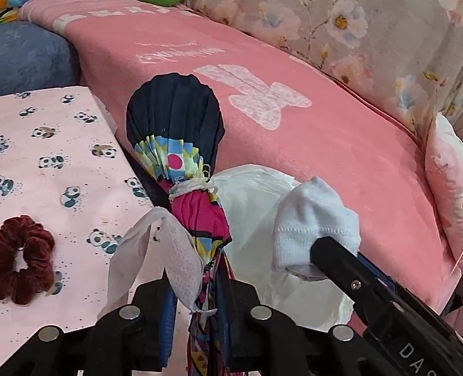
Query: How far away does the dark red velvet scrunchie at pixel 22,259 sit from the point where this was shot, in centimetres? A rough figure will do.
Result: about 20 centimetres
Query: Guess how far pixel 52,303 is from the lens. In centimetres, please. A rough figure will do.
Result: about 18 centimetres
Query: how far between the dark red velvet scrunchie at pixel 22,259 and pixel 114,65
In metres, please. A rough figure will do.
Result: about 0.47 metres
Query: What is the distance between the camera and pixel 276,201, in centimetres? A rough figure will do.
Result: about 43 centimetres
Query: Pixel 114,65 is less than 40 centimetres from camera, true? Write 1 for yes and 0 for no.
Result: 0
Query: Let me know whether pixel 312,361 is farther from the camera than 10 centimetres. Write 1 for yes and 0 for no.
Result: 0
